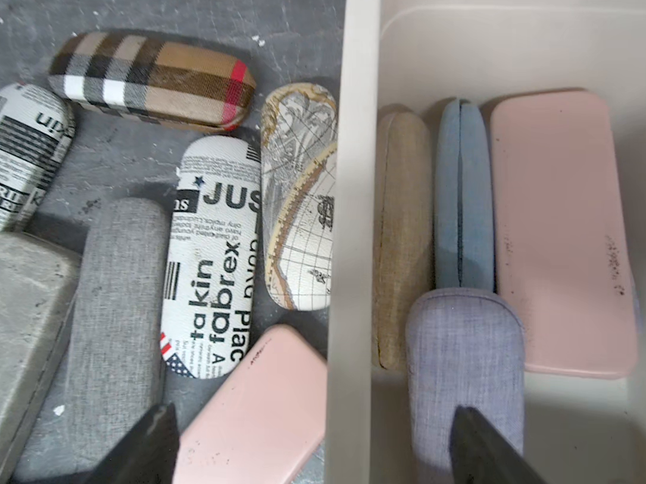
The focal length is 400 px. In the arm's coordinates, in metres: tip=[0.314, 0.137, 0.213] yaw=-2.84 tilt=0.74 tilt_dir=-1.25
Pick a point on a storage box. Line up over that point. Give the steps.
Storage box: pixel (344, 209)
Going straight down, the gripper lands at: (323, 400)
Gap right in the image ≈ 0.006 m
Gap up in the image ≈ 0.056 m
Image right, in the arm's axes = (cos(yaw), sin(yaw)) = (cos(-2.84), sin(-2.84)) = (-0.955, -0.297)
Image up, in the arm's axes = (-sin(yaw), cos(yaw)) = (0.297, -0.955)
Move = gap right × image right + gap up × image up = 0.006 × (-0.955, -0.297) + 0.056 × (0.297, -0.955) = (0.011, -0.055) m
New position = tip + move = (0.314, 0.137) + (0.011, -0.055) = (0.325, 0.082) m
Length of the move = √(0.011² + (-0.055)²) = 0.056 m
Lined up already (within 0.02 m)? 0.056 ≥ 0.02, so no
